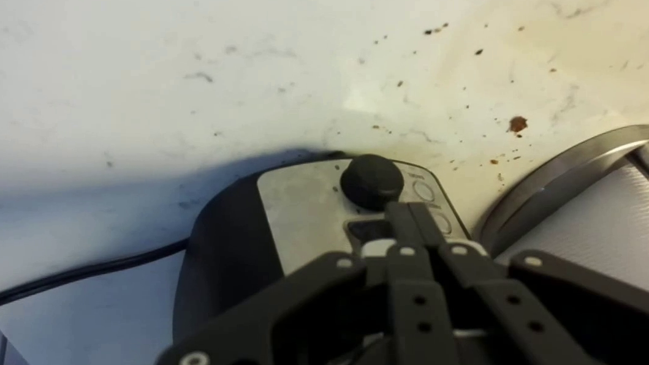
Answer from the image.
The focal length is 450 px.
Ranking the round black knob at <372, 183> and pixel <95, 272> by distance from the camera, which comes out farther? pixel <95, 272>
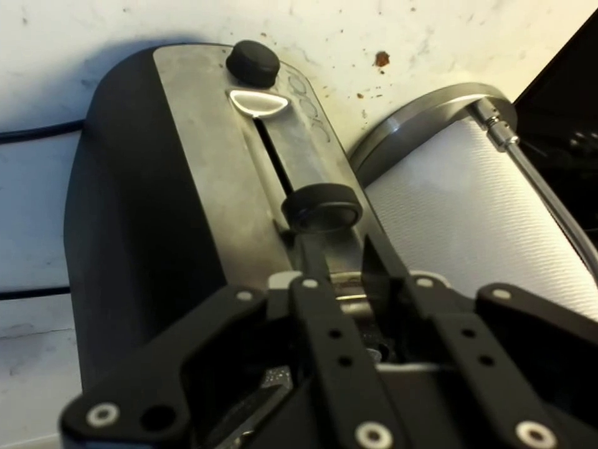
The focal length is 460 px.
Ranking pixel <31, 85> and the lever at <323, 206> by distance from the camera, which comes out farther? pixel <31, 85>
